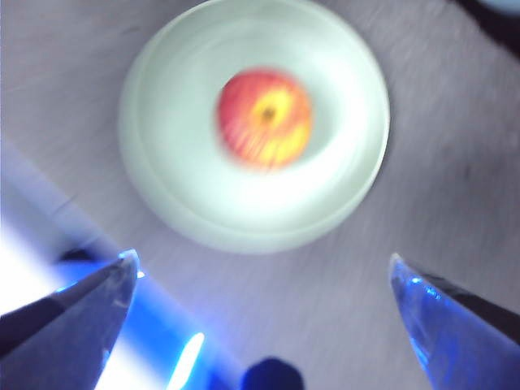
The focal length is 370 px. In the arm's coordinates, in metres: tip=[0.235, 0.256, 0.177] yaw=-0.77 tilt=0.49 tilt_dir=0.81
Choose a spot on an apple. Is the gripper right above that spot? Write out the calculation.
Apple: pixel (264, 113)
Going straight down, the gripper lands at: (264, 249)
Gap right in the picture: about -0.002 m
Gap up in the picture: about 0.091 m
Picture right, in the arm's axes = (cos(yaw), sin(yaw)) = (cos(-0.77), sin(-0.77)) = (0.718, -0.696)
Picture up, in the arm's axes = (-sin(yaw), cos(yaw)) = (0.696, 0.718)
Move = gap right * picture right + gap up * picture up = -0.002 * (0.718, -0.696) + 0.091 * (0.696, 0.718) = (0.062, 0.067) m
Goal = tip + move = (0.235, 0.256) + (0.062, 0.067) = (0.297, 0.323) m
Distance to move = sqrt(0.062^2 + 0.067^2) = 0.091 m
Lined up (within 0.02 m)? 0.091 >= 0.02, so no
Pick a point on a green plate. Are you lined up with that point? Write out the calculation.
Green plate: pixel (230, 206)
Going straight down, the gripper lands at: (264, 249)
Gap right in the picture: about -0.029 m
Gap up in the picture: about 0.034 m
Picture right, in the arm's axes = (cos(yaw), sin(yaw)) = (cos(-0.77), sin(-0.77)) = (0.718, -0.696)
Picture up, in the arm's axes = (-sin(yaw), cos(yaw)) = (0.696, 0.718)
Move = gap right * picture right + gap up * picture up = -0.029 * (0.718, -0.696) + 0.034 * (0.696, 0.718) = (0.003, 0.045) m
Goal = tip + move = (0.235, 0.256) + (0.003, 0.045) = (0.238, 0.301) m
Distance to move = sqrt(0.003^2 + 0.045^2) = 0.045 m
Lined up (within 0.02 m)? 0.045 >= 0.02, so no
